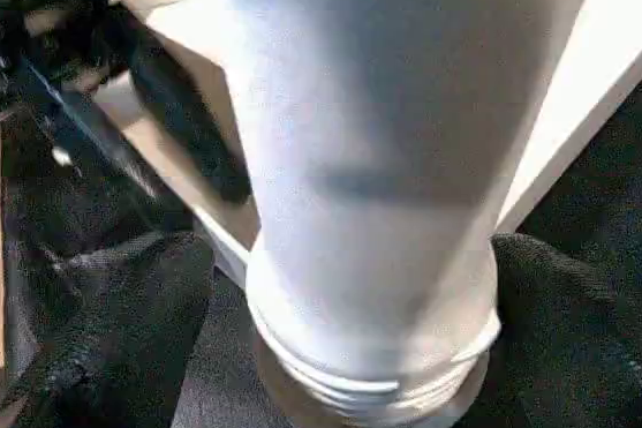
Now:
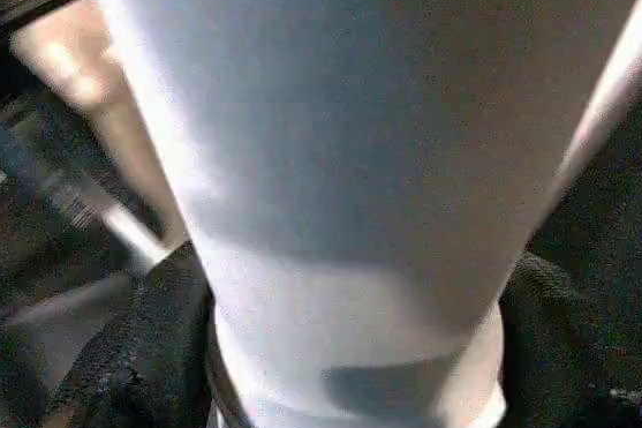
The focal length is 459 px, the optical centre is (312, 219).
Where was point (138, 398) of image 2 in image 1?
on the gripper
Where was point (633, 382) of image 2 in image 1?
on the gripper
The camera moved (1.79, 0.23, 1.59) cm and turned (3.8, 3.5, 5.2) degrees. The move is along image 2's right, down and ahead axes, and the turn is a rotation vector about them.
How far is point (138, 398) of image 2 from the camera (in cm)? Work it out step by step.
Same point in image 1: it moves with the camera, so can't triangulate
Depth ~ 6.5 cm
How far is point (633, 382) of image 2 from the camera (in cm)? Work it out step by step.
Same point in image 1: it moves with the camera, so can't triangulate
Depth ~ 5.9 cm
